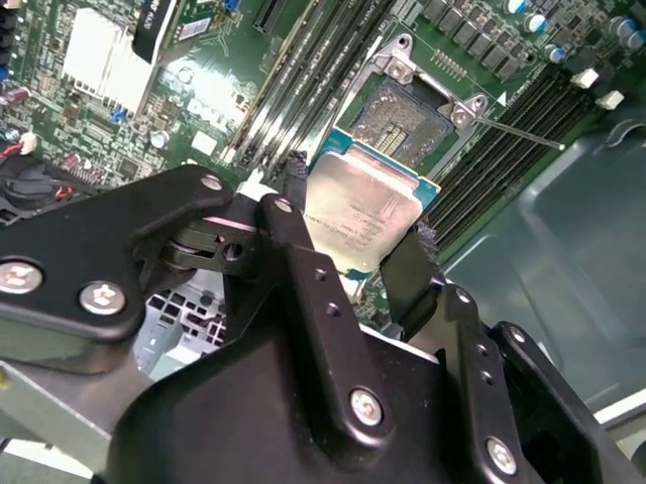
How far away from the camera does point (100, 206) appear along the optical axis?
7.7cm

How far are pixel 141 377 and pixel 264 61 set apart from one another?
0.201 meters

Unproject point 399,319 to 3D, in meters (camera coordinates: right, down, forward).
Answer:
(0.026, 0.027, 0.135)

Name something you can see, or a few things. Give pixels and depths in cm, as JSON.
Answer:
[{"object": "cpu", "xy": [367, 197], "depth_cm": 14.1}, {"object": "thin metal locking lever", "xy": [521, 132], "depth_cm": 21.1}]

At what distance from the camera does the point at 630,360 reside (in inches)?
5.90

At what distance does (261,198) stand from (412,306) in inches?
2.38

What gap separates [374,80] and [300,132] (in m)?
0.053

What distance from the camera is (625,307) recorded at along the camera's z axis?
6.52 inches

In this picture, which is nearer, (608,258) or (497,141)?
(608,258)

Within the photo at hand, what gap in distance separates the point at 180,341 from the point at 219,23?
0.182 meters

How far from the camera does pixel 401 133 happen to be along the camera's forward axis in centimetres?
24.0

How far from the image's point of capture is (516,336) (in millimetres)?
110

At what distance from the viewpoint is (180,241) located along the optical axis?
98 millimetres

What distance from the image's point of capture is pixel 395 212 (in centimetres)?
14.4

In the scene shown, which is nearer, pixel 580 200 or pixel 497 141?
pixel 580 200

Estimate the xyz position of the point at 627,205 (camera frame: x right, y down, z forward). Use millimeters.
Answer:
(148, -17, 191)

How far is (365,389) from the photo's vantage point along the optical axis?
0.211ft

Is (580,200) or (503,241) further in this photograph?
(503,241)
